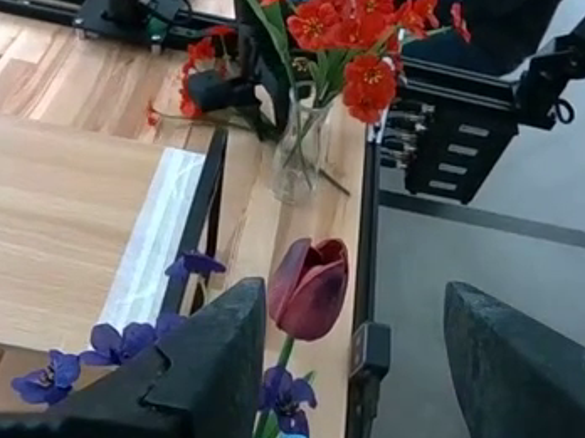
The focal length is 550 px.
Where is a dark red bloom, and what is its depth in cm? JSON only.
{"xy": [306, 284], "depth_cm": 23.1}
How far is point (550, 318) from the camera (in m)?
1.681
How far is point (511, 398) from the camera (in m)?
0.080
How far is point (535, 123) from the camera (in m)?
0.814
